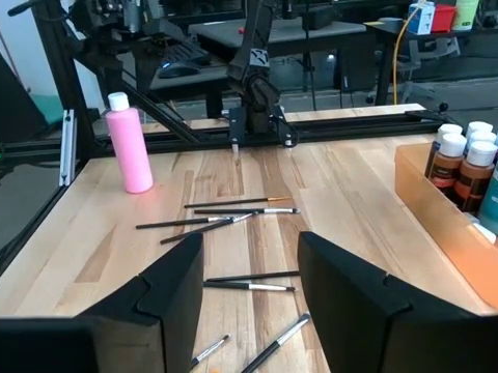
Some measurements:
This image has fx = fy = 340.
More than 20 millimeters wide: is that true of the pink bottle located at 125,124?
Yep.
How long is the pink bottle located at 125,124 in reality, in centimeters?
16.5 centimeters.
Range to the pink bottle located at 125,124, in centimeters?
50.6 centimeters.
